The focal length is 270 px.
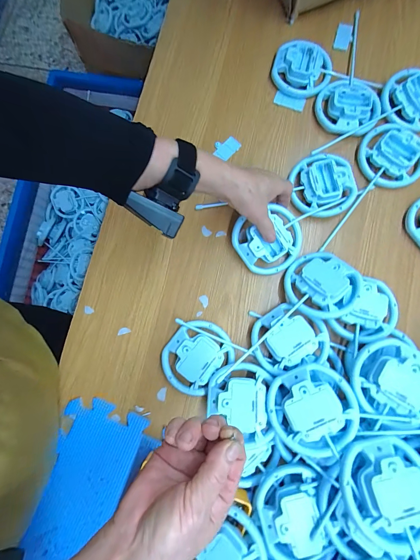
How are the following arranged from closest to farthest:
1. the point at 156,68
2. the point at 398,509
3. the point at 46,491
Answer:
the point at 398,509, the point at 46,491, the point at 156,68

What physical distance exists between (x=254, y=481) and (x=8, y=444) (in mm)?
298

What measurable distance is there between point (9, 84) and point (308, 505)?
535 millimetres

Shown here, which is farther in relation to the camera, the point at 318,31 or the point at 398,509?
the point at 318,31

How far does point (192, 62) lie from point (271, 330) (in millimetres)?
493

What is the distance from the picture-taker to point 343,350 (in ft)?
1.290

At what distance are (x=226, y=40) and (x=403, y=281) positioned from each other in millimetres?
540

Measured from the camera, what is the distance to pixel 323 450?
1.036 feet

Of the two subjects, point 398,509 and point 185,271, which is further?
point 185,271

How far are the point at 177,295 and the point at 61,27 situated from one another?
1.880 meters

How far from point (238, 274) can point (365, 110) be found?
344 mm

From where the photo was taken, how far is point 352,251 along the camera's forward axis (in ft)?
1.397

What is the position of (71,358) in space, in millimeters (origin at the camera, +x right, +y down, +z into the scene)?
(-209, 120, 407)

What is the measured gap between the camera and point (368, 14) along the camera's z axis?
51.0 centimetres

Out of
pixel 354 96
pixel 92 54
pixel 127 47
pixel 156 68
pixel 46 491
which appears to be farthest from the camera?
pixel 92 54

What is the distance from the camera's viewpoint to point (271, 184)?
355 millimetres

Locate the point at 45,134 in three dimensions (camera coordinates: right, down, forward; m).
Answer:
(-0.171, -0.151, 0.279)

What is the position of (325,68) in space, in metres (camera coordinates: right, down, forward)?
(0.203, -0.374, 0.474)

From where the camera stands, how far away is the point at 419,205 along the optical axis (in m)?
0.428

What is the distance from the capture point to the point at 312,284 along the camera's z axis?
1.239 feet

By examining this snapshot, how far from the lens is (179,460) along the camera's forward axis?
0.240 meters

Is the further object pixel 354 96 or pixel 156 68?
pixel 156 68

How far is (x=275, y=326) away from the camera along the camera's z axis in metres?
0.372
